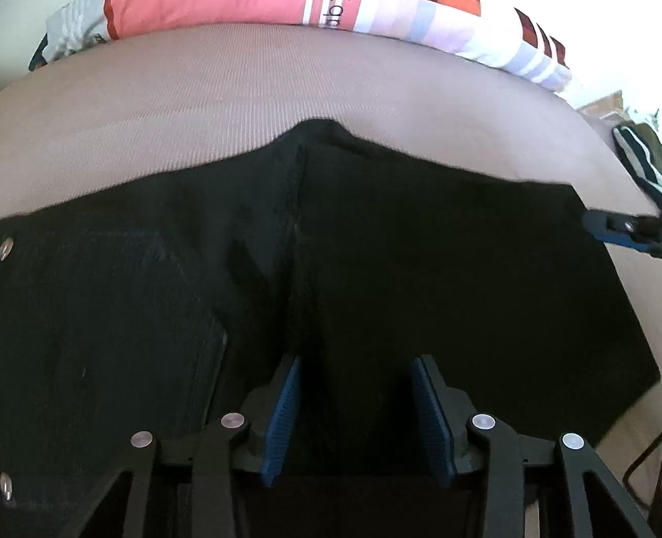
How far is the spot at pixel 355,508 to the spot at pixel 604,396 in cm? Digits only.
16.2

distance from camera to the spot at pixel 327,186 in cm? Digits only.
16.1

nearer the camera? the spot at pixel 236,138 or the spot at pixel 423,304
spot at pixel 423,304

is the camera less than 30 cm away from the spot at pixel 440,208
Yes.

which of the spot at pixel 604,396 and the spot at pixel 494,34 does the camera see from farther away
spot at pixel 494,34

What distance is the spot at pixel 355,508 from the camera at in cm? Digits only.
8.8

